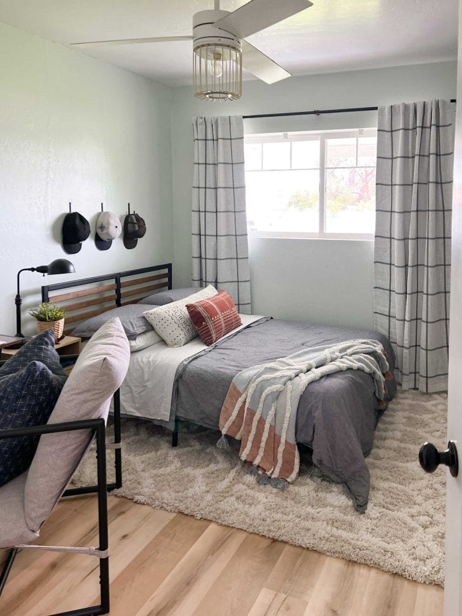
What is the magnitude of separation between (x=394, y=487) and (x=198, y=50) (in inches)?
92.1

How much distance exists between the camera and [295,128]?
4.65 meters

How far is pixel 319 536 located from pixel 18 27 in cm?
333

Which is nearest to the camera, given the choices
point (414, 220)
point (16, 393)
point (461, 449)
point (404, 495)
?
point (461, 449)

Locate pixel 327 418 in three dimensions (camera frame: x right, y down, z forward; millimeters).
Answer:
(503, 578, 2854)

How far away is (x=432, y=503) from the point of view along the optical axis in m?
2.69

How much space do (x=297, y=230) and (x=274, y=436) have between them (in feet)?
7.81

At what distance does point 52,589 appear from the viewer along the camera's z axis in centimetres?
214

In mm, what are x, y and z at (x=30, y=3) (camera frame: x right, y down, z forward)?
(-1065, -1615, 2910)

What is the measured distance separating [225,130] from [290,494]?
10.5 ft

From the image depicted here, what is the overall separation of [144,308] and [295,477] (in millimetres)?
1673

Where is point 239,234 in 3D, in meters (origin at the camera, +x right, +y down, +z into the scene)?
(0.07, -0.65, 4.87)

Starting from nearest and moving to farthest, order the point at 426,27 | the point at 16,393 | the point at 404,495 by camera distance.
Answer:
1. the point at 16,393
2. the point at 404,495
3. the point at 426,27

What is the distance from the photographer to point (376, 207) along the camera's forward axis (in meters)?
4.39

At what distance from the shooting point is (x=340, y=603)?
208 cm

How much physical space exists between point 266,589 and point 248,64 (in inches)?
95.8

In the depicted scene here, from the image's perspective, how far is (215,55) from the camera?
96.0 inches

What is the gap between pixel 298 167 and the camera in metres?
4.79

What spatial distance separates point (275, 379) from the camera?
3068mm

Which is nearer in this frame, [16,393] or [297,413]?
[16,393]

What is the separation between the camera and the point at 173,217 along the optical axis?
525cm

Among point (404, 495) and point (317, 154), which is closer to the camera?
point (404, 495)

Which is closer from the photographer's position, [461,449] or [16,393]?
[461,449]
